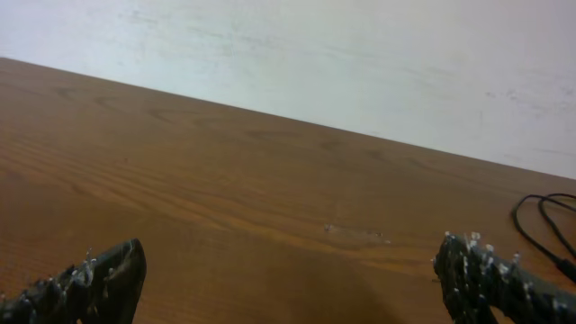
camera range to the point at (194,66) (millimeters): 603
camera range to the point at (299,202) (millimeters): 381
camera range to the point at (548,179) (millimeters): 538
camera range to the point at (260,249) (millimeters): 306
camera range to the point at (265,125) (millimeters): 557
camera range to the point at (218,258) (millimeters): 289
